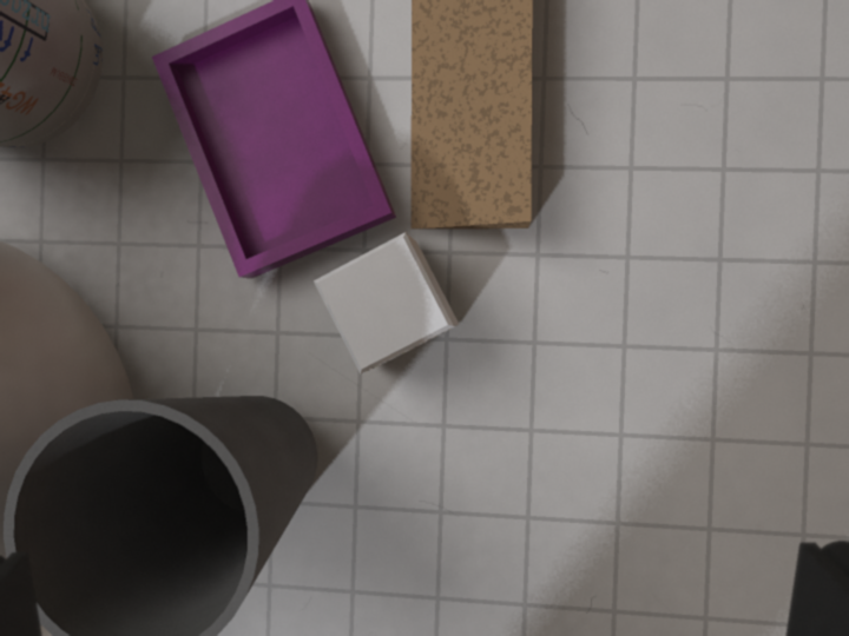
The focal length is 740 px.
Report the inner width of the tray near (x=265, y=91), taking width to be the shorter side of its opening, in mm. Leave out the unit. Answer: 55
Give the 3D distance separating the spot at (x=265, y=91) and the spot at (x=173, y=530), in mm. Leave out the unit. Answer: 173
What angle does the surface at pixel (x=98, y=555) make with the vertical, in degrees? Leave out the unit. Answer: 6
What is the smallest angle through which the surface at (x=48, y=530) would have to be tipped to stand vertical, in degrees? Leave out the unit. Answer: 6
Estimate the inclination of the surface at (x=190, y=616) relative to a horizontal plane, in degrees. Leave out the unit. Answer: 84
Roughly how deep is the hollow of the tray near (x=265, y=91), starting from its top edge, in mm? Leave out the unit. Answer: 9
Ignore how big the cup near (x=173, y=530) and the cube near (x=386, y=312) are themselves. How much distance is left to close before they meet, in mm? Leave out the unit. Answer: 34
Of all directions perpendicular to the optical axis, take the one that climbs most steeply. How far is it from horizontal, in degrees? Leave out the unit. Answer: 6
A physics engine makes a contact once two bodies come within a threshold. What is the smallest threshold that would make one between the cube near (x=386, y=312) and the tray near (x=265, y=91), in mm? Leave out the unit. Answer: 13
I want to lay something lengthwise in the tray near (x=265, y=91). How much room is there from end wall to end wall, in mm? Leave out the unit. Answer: 84
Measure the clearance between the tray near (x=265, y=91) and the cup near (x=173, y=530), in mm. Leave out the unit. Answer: 47
